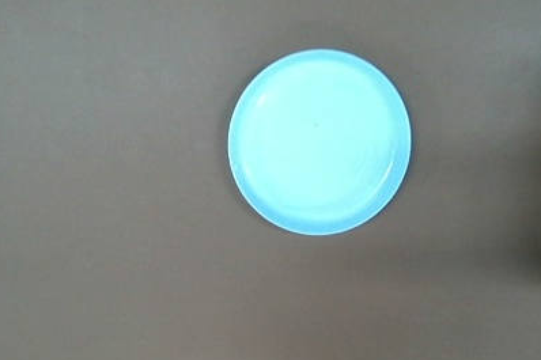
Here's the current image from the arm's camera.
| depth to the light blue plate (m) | 0.55 |
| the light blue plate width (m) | 0.19 |
